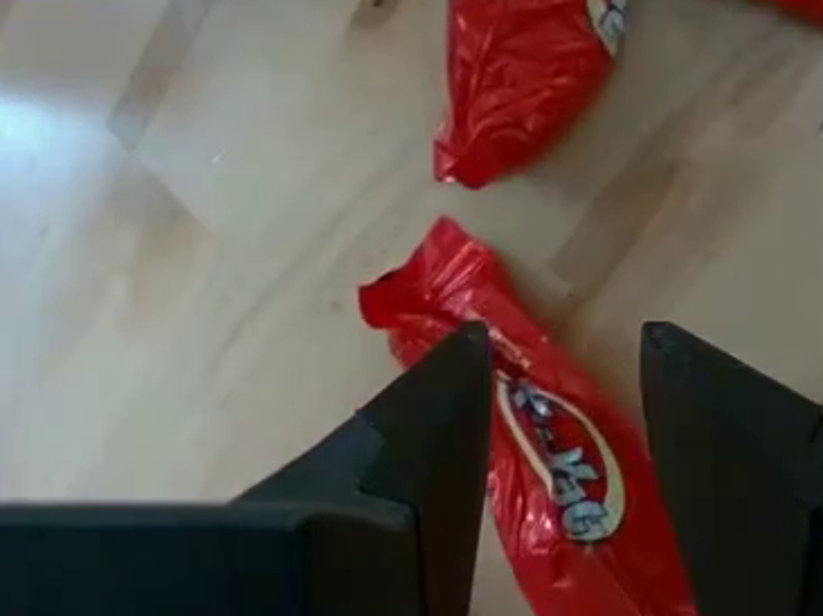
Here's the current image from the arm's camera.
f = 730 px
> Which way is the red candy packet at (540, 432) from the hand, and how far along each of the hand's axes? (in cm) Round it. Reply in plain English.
Go 0 cm left, 2 cm down and 1 cm forward.
